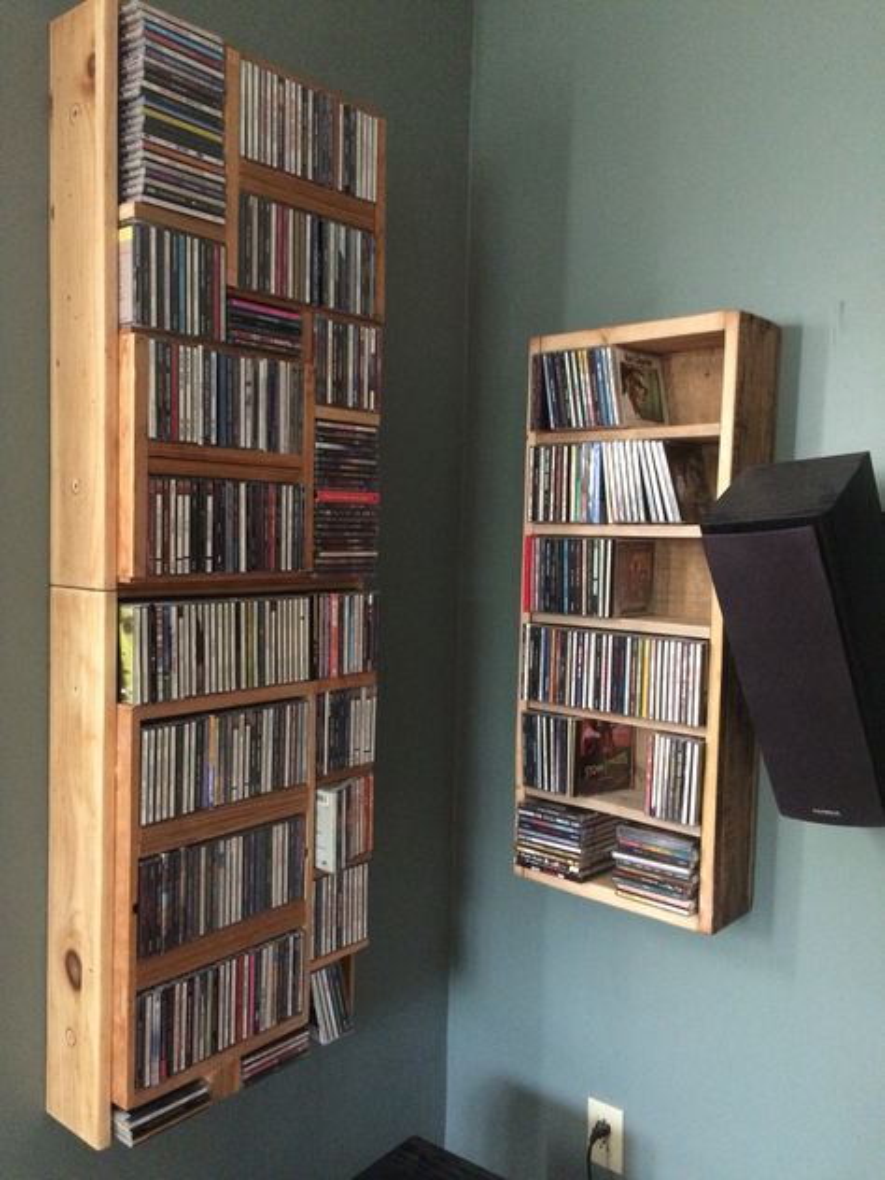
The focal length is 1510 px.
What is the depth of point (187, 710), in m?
1.879
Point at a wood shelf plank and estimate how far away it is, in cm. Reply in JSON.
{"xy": [213, 1067], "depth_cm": 192.2}
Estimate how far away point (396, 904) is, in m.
2.430
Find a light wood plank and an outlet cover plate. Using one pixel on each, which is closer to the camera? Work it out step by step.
Light wood plank: pixel (81, 861), depth: about 186.3 cm
Outlet cover plate: pixel (615, 1137), depth: about 231.2 cm
Compare the depths: 186.3 < 231.2
Closer: light wood plank
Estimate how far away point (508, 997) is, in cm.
246.1
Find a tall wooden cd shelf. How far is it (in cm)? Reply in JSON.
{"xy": [639, 620], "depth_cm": 213.1}
